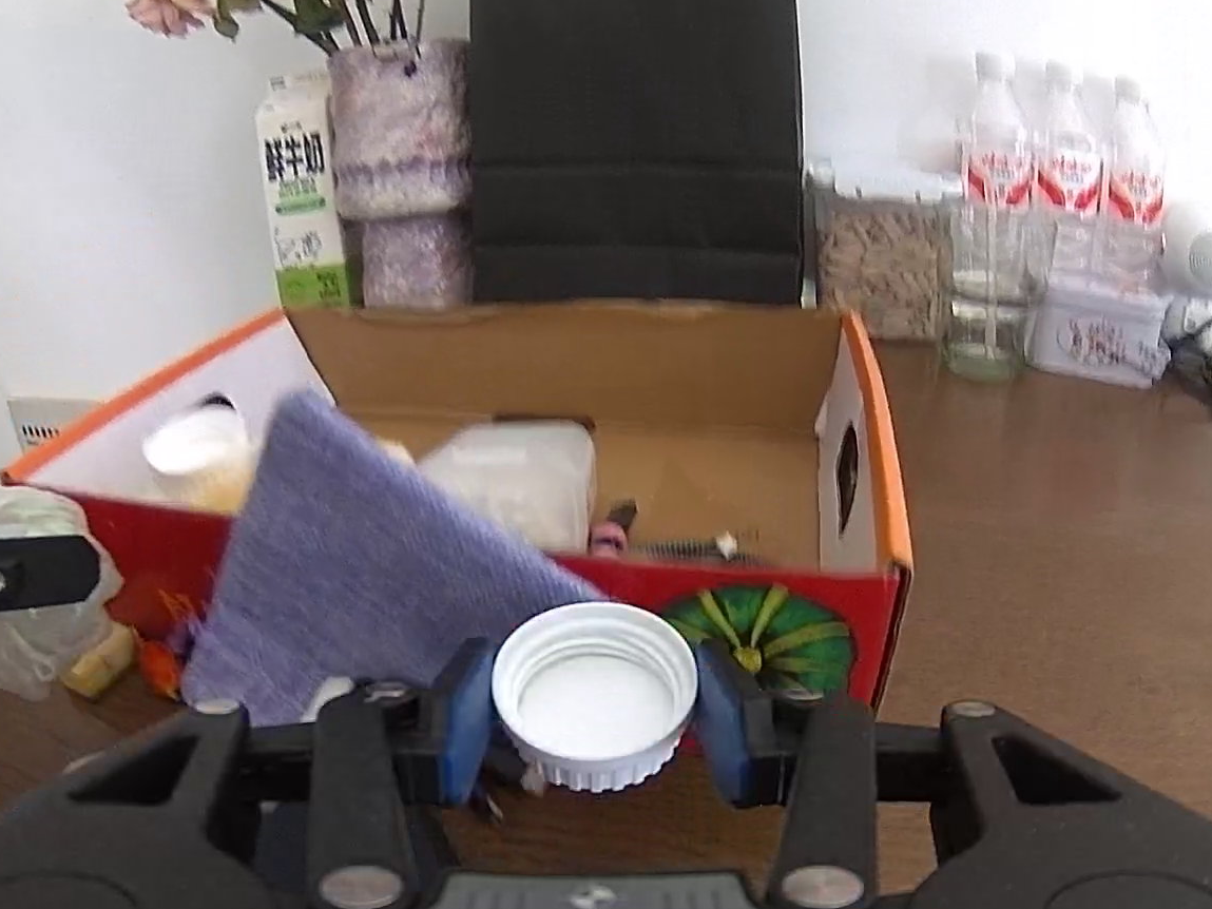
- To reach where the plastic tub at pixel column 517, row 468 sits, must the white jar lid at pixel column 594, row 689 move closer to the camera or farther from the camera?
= farther
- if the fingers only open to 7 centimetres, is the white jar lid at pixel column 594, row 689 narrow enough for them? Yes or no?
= Yes
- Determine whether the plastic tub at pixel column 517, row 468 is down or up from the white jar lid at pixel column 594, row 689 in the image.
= up
